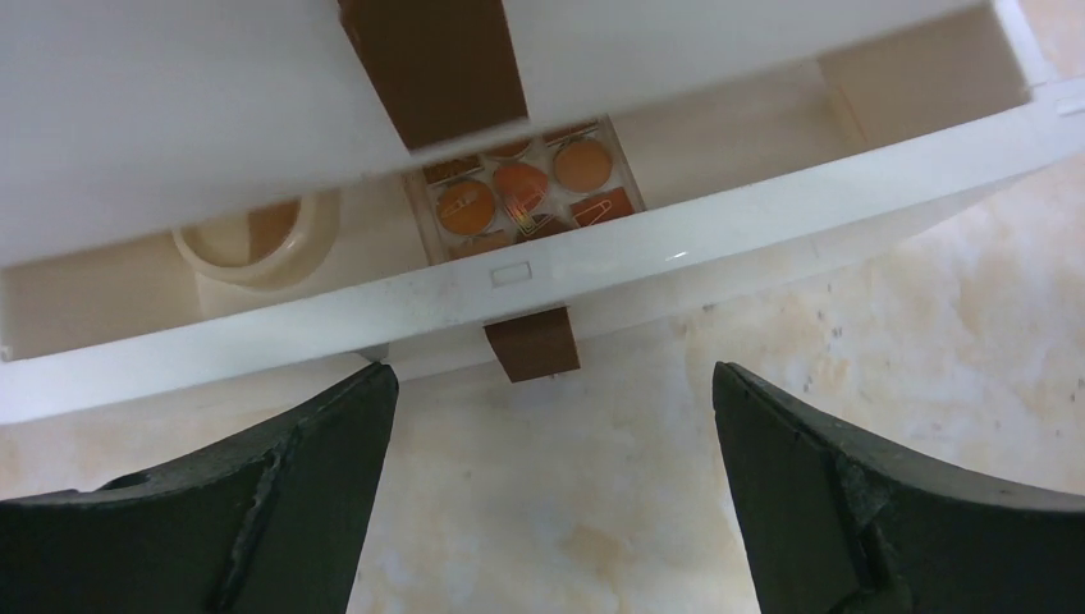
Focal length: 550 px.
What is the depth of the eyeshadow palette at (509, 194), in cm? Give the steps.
Real span ≈ 6.0 cm
Edges: (418, 218), (626, 164)
Apparent span = √((626 - 418)² + (218 - 164)²) = 215 px
Distance = focal length × real span / apparent span = 550 × 6.0 / 215 = 15.3 cm
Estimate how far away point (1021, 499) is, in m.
0.062
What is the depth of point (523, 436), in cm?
18.4
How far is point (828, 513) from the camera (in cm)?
8.6
